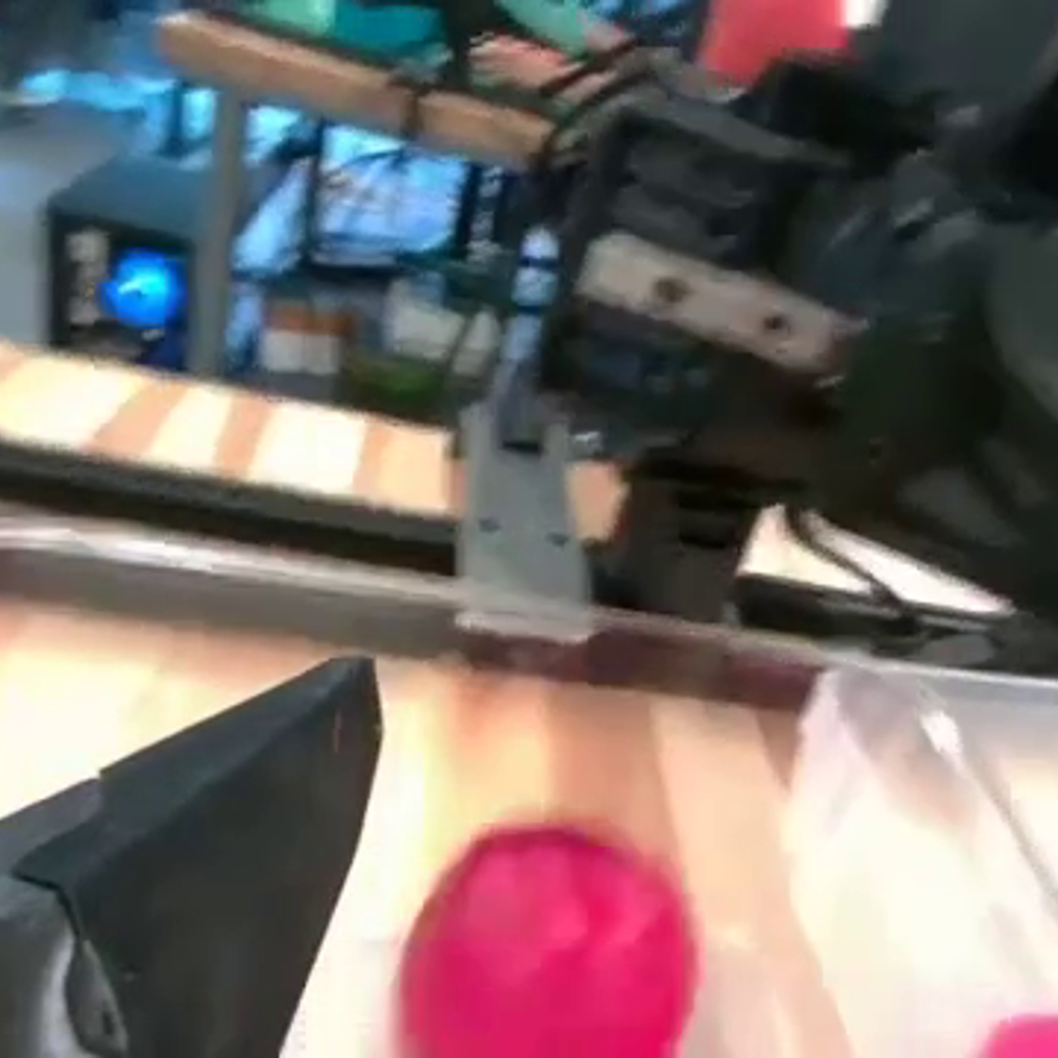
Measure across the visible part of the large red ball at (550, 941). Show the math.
Real size ≈ 6.4 cm
Endpoints: (409, 941), (692, 941)
Apparent size = 692 − 409 = 283 px
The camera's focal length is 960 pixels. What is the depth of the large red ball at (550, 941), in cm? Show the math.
Distance from the camera = focal length × real size ÷ apparent size = 960 × 6.4 ÷ 283 = 21.7 cm
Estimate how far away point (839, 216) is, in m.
0.17
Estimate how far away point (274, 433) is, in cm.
46.0
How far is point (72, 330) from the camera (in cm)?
163.5
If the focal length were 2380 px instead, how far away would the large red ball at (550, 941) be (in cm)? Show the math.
Distance from the camera = focal length × real size ÷ apparent size = 2380 × 6.4 ÷ 283 = 53.8 cm
